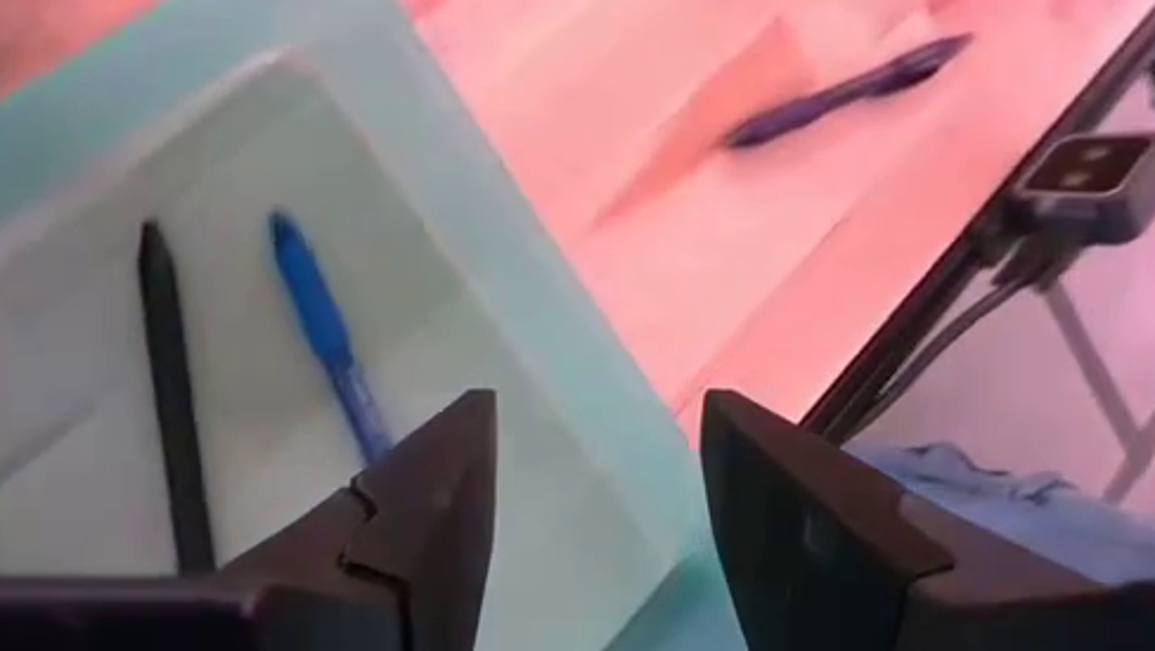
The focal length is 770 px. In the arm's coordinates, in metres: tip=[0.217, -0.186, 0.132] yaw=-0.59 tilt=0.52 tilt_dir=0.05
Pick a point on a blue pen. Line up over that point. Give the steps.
Blue pen: at (327, 339)
Going straight down, the gripper lands at: (378, 336)
Offset right in the image ≈ -0.017 m
Offset up in the image ≈ 0.000 m
Image right, in the arm's axes = (cos(yaw), sin(yaw)) = (cos(-0.59), sin(-0.59)) = (0.831, -0.556)
Image up, in the arm's axes = (-sin(yaw), cos(yaw)) = (0.556, 0.831)
Move = offset right × image right + offset up × image up = -0.017 × (0.831, -0.556) + 0.000 × (0.556, 0.831) = (-0.014, 0.009) m
Target = tip + move = (0.217, -0.186) + (-0.014, 0.009) = (0.203, -0.177) m
Length of the move = √((-0.014)² + 0.009²) = 0.017 m
Lined up before moving (within 0.02 m)? 0.017 < 0.02, so yes
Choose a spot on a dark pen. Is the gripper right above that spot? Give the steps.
Dark pen: at (171, 396)
Going straight down, the gripper lands at: (378, 336)
Offset right in the image ≈ -0.060 m
Offset up in the image ≈ -0.015 m
Image right, in the arm's axes = (cos(yaw), sin(yaw)) = (cos(-0.59), sin(-0.59)) = (0.831, -0.556)
Image up, in the arm's axes = (-sin(yaw), cos(yaw)) = (0.556, 0.831)
Move = offset right × image right + offset up × image up = -0.060 × (0.831, -0.556) + (-0.015) × (0.556, 0.831) = (-0.058, 0.021) m
Target = tip + move = (0.217, -0.186) + (-0.058, 0.021) = (0.159, -0.165) m
Length of the move = √((-0.058)² + 0.021²) = 0.062 m
Lined up (within 0.02 m)? 0.062 ≥ 0.02, so no
